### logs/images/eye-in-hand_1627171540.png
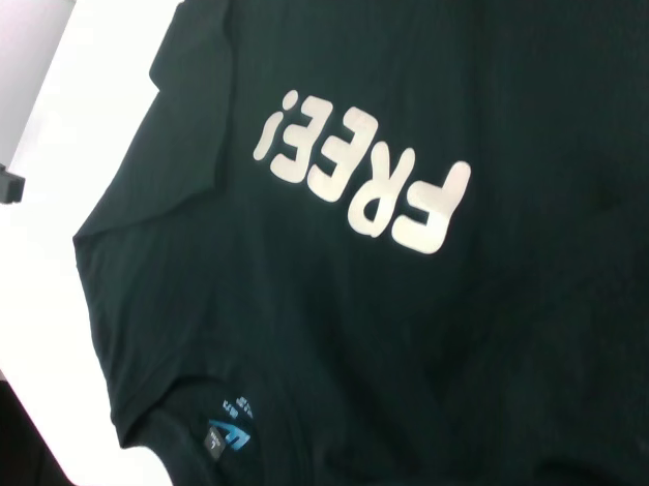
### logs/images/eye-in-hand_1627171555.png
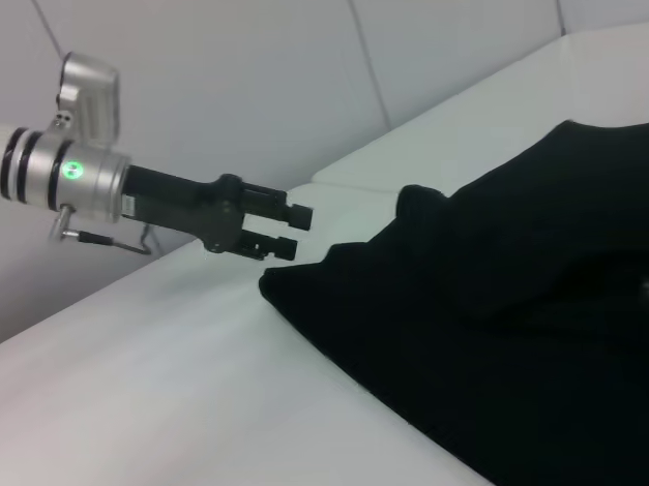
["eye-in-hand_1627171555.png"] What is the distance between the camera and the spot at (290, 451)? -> ~36.4 cm
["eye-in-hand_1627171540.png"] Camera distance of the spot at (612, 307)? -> ~23.4 cm
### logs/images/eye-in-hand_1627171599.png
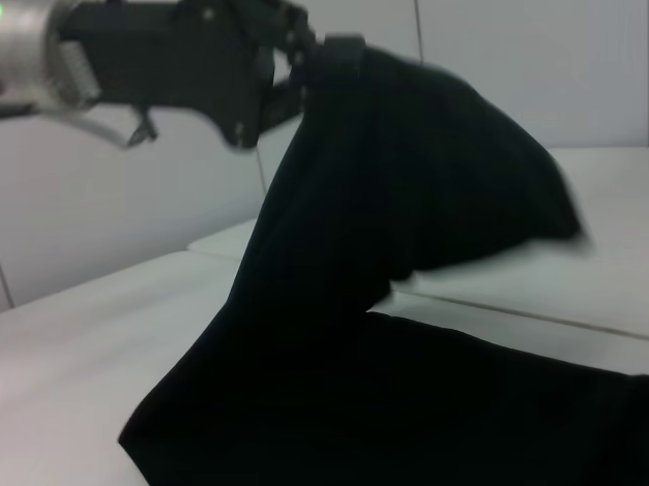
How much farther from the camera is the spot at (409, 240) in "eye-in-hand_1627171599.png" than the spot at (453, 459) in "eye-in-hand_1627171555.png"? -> 9.2 cm
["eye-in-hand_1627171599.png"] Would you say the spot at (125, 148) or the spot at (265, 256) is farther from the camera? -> The spot at (125, 148)
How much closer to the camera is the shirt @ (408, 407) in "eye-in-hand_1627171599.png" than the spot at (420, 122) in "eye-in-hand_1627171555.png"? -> 56.0 cm
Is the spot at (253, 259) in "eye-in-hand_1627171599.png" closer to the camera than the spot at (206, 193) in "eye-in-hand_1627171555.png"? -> Yes
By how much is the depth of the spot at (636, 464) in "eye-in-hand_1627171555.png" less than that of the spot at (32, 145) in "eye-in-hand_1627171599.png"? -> 51.0 cm
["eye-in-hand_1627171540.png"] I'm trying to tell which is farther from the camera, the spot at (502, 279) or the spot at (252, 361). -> The spot at (252, 361)
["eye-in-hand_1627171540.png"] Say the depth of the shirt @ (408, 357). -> ~28.7 cm
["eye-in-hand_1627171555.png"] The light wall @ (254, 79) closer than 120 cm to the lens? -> Yes
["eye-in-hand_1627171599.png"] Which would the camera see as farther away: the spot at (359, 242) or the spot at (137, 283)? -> The spot at (137, 283)
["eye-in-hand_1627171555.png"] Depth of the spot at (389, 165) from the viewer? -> ~80.2 cm
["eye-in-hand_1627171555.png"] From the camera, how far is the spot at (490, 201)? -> ~58.1 cm
